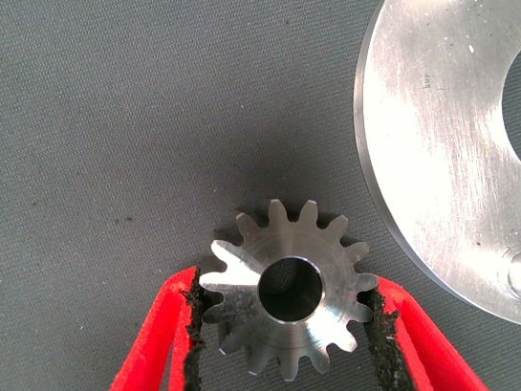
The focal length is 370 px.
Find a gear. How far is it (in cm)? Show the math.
Location: (289, 324)
Endpoints: (202, 274), (356, 300)
Size in the image = sqrt((356 - 202)^2 + (300 - 274)^2) = 156 px
True size: about 3.8 cm
Depth = focal length * true size / size in the image = 370 * 3.8 / 156 = 9.0 cm
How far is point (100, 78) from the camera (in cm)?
10.1
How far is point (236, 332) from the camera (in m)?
0.09
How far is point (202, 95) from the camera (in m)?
0.10
